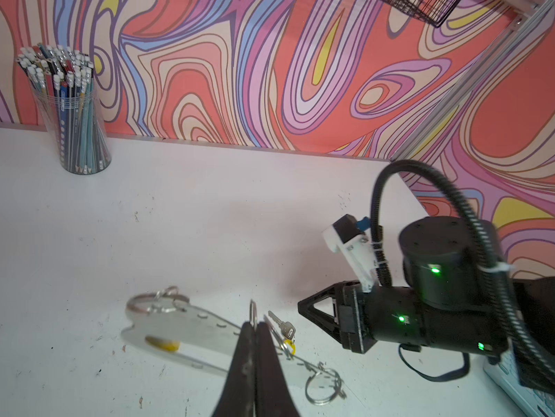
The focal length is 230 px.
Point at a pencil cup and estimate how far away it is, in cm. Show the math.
Position in the image: (72, 115)
Edge pixels: (65, 96), (84, 174)
Span in pixels = √((84 - 65)² + (174 - 96)²) = 80 px
Physical span ≈ 14.0 cm
Depth = focal length × physical span / span in pixels = 230 × 14.0 / 80 = 40.2 cm
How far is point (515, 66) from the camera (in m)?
0.594
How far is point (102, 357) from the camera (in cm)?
30.2
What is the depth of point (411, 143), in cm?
82.7
